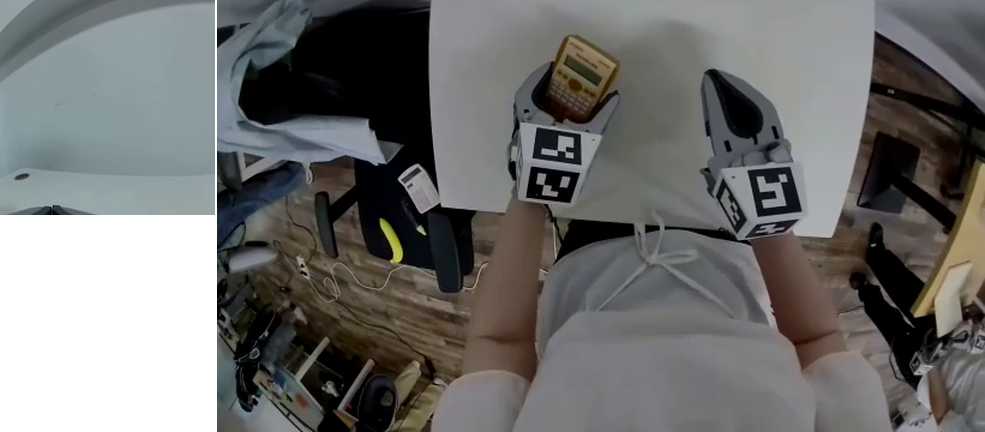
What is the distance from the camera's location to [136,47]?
49.8cm

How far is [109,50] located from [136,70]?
12.9 cm

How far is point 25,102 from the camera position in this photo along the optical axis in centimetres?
61.9

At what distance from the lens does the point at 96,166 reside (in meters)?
0.506

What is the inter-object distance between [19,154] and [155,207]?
0.776m

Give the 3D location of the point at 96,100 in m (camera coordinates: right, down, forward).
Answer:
(-0.042, -0.027, 0.524)

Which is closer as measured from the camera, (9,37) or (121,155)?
(121,155)

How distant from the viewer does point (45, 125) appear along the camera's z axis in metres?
0.580

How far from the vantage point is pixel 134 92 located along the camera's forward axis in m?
0.493

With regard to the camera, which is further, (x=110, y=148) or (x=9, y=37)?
(x=9, y=37)

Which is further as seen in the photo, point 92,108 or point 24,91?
point 24,91

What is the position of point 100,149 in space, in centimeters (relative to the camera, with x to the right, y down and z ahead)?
(-2.1, 17.1, 50.7)

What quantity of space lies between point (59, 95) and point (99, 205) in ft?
1.571

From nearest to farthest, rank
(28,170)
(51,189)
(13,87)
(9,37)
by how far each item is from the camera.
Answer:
(51,189) < (28,170) < (9,37) < (13,87)

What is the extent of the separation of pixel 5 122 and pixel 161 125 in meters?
0.889

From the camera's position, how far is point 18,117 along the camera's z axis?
24.88 inches

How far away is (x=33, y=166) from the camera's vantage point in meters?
0.593

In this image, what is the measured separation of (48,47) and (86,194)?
0.660 metres

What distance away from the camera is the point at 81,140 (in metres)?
0.530

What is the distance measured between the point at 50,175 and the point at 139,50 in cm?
57.4

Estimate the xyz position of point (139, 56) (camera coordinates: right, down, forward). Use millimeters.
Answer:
(120, -184, 494)

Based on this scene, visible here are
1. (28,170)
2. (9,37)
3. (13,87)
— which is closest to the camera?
(28,170)

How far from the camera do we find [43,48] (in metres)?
0.597
